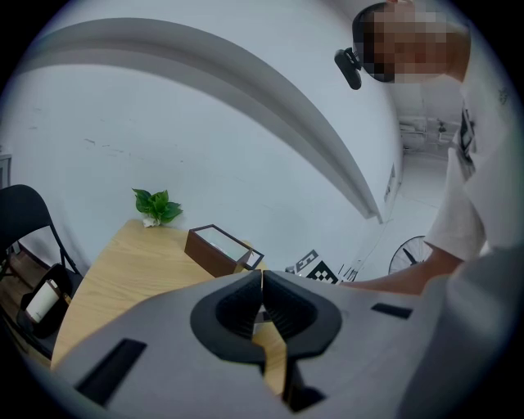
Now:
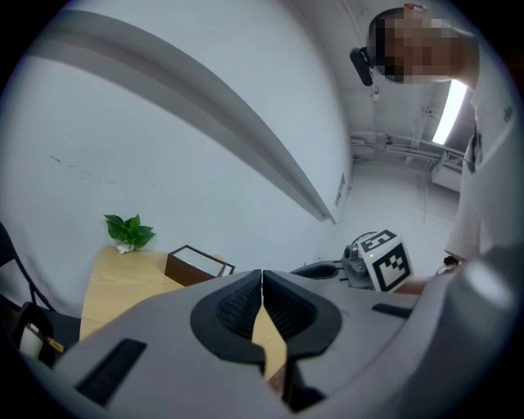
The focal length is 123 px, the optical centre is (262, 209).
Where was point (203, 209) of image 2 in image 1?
[234, 189]
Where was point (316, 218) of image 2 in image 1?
[362, 214]
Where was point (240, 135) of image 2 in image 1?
[275, 110]
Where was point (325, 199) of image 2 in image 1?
[374, 193]
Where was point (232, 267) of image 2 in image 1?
[259, 254]
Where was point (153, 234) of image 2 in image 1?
[180, 211]
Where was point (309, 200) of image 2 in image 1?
[355, 191]
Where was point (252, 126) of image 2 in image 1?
[288, 98]
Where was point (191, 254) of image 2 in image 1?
[215, 235]
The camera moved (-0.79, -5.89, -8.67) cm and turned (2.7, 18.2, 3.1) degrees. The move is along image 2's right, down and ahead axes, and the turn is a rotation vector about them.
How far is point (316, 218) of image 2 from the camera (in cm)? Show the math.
In image 1: (362, 214)
Lens distortion: too large to triangulate
Depth by eye ≈ 181.0 cm
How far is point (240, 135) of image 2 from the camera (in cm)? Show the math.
In image 1: (275, 110)
Lens distortion: too large to triangulate
Depth by eye ≈ 62.1 cm
